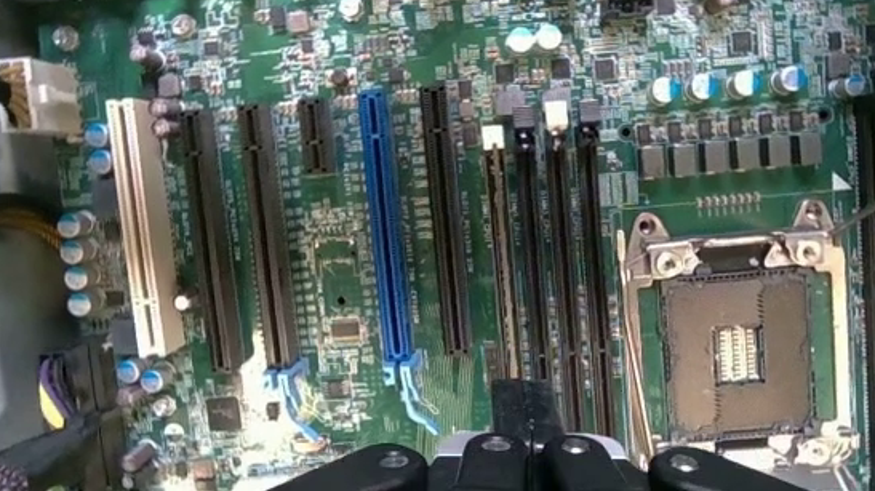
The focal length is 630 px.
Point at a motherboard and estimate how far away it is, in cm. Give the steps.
Pixel: (370, 195)
Endpoints: (64, 200), (857, 176)
Span in pixels = √((857 − 64)² + (200 − 176)²) = 793 px
Physical span ≈ 27.2 cm
Distance from the camera = focal length × physical span ÷ span in pixels = 630 × 27.2 ÷ 793 = 21.6 cm
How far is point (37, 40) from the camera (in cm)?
21.6
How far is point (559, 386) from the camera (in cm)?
21.5
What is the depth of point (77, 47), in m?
0.21
